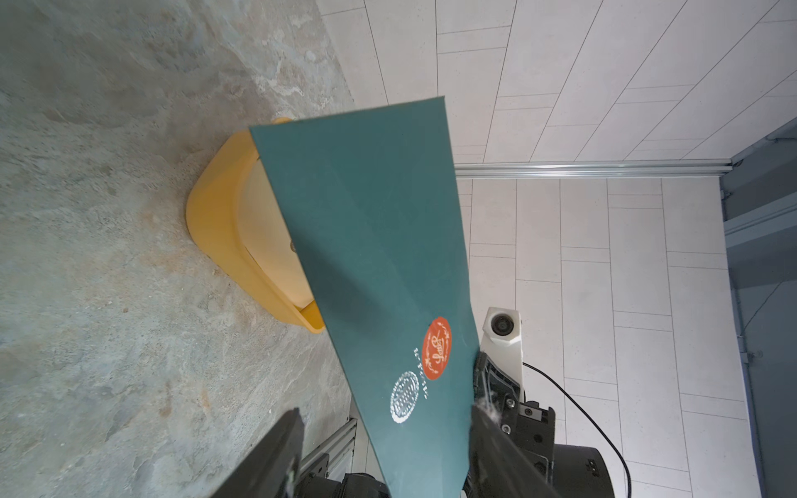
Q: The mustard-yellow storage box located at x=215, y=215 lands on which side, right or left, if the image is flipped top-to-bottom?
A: left
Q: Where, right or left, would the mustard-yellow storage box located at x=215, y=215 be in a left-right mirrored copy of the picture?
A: right
